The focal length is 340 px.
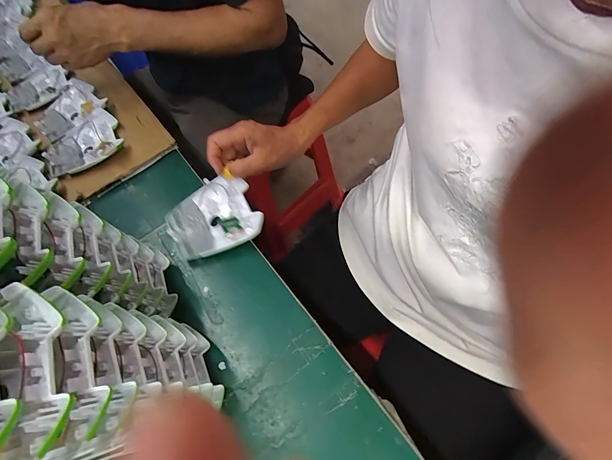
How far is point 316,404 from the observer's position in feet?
1.095

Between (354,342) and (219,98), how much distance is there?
562 mm

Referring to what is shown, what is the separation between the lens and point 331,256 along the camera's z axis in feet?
1.930

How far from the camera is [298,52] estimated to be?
29.77 inches

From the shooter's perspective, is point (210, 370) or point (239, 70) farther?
point (239, 70)

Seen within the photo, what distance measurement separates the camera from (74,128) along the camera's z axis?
552 mm

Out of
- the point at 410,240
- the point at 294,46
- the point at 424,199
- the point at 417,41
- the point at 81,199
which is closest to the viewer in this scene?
the point at 417,41

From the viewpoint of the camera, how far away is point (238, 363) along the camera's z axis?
361 millimetres

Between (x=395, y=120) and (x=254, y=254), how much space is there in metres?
1.171

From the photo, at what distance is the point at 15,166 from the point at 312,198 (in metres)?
0.801

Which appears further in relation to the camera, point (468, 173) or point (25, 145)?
point (25, 145)

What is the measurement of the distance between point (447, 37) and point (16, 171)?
58.1 cm

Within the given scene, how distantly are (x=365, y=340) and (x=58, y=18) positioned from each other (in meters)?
0.680

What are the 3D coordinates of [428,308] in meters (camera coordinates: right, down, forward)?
(0.150, 0.096, 0.419)

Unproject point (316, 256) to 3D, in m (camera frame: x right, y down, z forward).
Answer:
(0.017, 0.045, 0.587)

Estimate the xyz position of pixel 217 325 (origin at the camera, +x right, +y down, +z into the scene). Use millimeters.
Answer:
(-100, 108, 383)

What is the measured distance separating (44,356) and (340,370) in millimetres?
248

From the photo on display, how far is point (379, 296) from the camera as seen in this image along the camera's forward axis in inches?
18.52

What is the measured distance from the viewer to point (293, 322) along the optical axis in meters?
0.374

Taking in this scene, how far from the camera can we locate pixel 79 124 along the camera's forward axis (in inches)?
21.53

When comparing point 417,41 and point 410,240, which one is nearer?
point 417,41

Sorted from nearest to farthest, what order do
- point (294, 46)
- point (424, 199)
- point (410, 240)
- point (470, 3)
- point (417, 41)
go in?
point (470, 3), point (417, 41), point (424, 199), point (410, 240), point (294, 46)

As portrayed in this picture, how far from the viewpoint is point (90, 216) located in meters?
0.324
